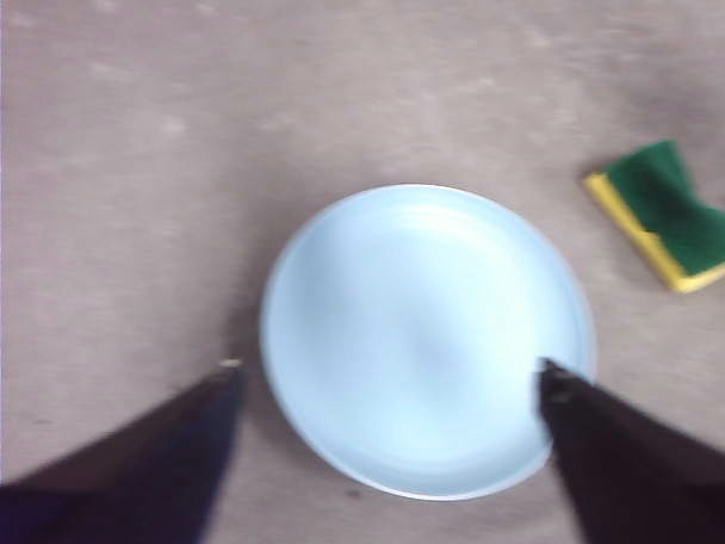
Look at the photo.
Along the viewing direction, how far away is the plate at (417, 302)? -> around 14.4 in
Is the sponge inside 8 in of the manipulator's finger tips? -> no
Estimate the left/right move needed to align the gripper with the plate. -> 0.7 in right
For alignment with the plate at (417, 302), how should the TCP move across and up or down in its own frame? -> 0.7 in right, then 3.1 in down
